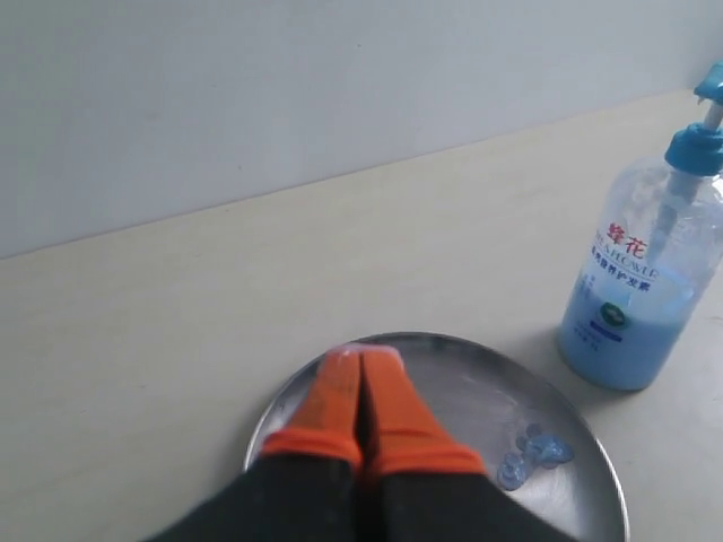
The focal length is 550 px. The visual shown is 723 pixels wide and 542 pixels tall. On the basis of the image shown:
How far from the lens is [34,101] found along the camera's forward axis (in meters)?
0.512

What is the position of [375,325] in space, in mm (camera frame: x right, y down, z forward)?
(15, 74, 512)

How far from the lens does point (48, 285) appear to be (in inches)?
21.60

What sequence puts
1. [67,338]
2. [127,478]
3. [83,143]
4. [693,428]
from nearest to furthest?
[127,478] → [693,428] → [67,338] → [83,143]

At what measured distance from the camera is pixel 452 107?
2.433 ft

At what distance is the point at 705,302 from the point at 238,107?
1.680 ft

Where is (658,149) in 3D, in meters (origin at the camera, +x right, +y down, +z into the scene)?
(0.417, -0.135, 0.785)

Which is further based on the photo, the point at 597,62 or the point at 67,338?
the point at 597,62

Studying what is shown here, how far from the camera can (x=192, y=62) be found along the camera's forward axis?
0.556m

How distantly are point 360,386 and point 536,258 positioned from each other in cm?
52.8

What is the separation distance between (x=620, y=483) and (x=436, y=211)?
34.7 centimetres

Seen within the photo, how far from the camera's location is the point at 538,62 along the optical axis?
2.510ft

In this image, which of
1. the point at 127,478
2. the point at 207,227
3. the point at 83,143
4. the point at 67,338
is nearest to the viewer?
the point at 127,478

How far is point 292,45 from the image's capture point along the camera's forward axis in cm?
59.1

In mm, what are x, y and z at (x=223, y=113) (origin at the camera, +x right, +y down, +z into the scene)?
(-147, -143, 601)

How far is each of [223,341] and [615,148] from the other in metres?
0.603

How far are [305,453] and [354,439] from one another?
0.016 metres

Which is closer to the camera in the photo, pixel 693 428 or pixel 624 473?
pixel 624 473

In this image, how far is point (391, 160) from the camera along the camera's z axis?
2.447ft

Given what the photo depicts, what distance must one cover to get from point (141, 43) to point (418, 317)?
364mm

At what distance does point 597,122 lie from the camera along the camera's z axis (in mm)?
849

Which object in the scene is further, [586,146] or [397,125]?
[586,146]

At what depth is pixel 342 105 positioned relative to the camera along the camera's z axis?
0.662 meters
